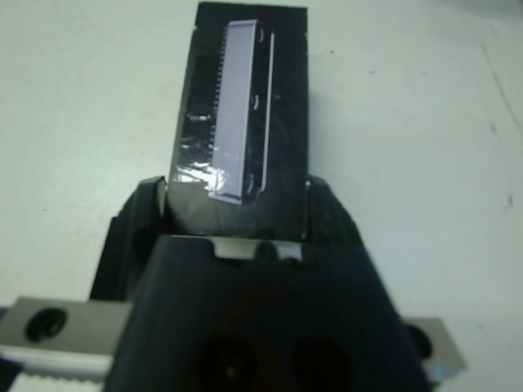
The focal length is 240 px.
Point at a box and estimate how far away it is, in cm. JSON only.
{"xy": [240, 167], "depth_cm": 9.9}
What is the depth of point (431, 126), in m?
0.173
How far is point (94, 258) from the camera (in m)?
0.131
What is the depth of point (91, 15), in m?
0.182
